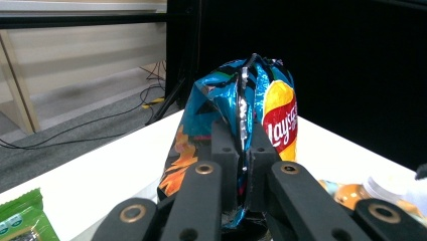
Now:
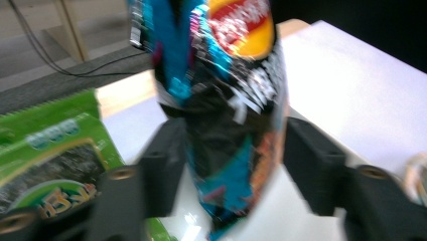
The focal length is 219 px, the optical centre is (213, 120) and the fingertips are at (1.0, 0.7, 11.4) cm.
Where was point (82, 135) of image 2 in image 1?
[24, 225]
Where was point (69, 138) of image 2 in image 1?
[13, 229]
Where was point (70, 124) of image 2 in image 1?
[15, 217]
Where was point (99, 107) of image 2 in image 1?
[43, 200]
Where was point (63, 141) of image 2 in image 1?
[7, 232]
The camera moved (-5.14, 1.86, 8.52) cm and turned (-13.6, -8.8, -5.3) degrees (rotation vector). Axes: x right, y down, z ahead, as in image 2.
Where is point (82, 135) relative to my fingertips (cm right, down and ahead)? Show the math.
Match in image 1: (24, 225)
Lens distortion: small, but the shift is too small to rely on once the turn is undone
Depth by eye ≈ 15.5 cm
Right of the camera = (x − centre x) × depth ÷ focal length = (82 − 213) × 15.5 ÷ 219 = -9.3 cm
Down from the camera = (y − centre y) × depth ÷ focal length = (135 − 120) × 15.5 ÷ 219 = 1.1 cm
From the fingertips = (right, down, depth) − fingertips = (-9.3, 1.1, 15.5) − (1.0, 0.7, 11.4) = (-10.3, 0.4, 4.1) cm
Between the fingers? no
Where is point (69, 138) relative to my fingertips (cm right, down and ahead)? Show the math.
Match in image 1: (13, 229)
Lens distortion: small, but the shift is too small to rely on once the turn is undone
Depth by eye ≈ 15.1 cm
Right of the camera = (x − centre x) × depth ÷ focal length = (69 − 213) × 15.1 ÷ 219 = -9.9 cm
Down from the camera = (y − centre y) × depth ÷ focal length = (138 − 120) × 15.1 ÷ 219 = 1.2 cm
From the fingertips = (right, down, depth) − fingertips = (-9.9, 1.2, 15.1) − (1.0, 0.7, 11.4) = (-10.9, 0.5, 3.7) cm
Between the fingers? no
